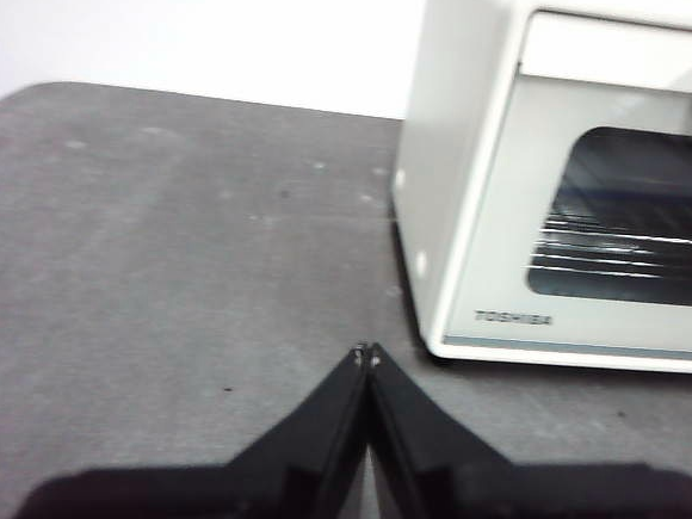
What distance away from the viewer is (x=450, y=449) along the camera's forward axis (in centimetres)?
8.2

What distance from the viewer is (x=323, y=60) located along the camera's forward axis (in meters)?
0.687

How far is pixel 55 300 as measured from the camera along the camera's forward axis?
32.9 centimetres

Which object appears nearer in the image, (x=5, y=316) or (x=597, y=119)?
(x=597, y=119)

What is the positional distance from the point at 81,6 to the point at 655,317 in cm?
69.1

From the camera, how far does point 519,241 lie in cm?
25.5

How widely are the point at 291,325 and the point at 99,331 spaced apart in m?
0.107

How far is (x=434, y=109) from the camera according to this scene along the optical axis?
315mm

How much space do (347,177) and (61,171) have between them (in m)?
0.254

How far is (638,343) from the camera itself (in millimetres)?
288

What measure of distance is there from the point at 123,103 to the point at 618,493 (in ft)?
2.275

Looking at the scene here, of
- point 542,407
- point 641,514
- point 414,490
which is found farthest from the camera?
point 542,407

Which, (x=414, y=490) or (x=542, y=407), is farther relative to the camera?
(x=542, y=407)

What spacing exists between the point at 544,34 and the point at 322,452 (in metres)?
0.182

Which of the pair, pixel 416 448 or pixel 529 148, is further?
pixel 529 148

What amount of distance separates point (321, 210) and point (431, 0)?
0.190 m

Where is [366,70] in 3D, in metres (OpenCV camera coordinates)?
(0.027, -0.243, 0.695)

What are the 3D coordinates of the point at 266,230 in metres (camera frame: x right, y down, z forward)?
(-0.062, -0.023, 0.428)

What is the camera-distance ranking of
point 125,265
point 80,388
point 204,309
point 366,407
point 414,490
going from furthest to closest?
point 125,265
point 204,309
point 80,388
point 366,407
point 414,490

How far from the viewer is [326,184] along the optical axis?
1.701 ft

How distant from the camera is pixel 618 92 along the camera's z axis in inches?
8.46

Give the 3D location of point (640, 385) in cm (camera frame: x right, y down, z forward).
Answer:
(17.8, 7.6, 32.4)

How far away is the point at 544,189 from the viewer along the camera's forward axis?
0.240 meters
